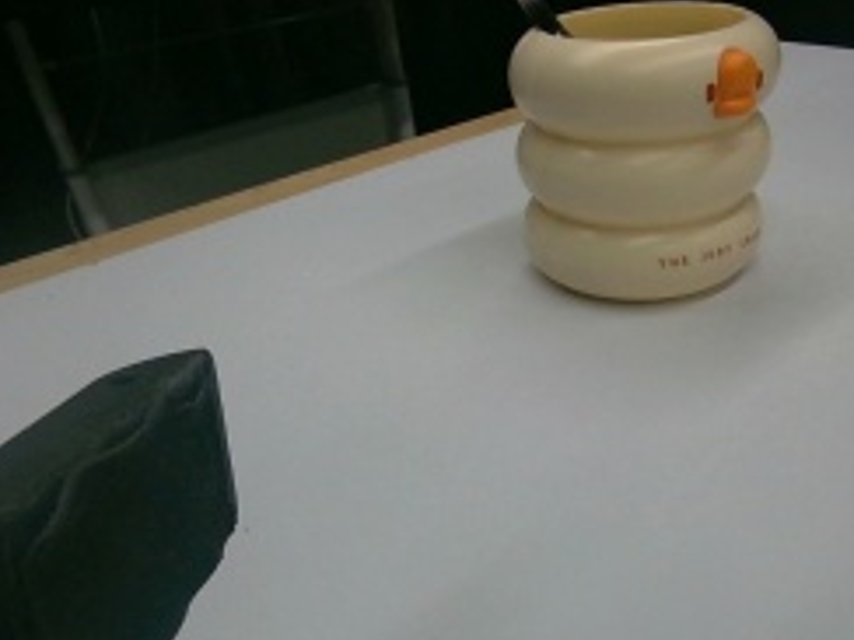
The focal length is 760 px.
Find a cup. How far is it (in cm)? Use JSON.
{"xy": [638, 92], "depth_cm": 25.9}
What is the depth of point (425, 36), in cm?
187.2
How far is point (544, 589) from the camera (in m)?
0.195
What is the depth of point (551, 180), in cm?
29.1
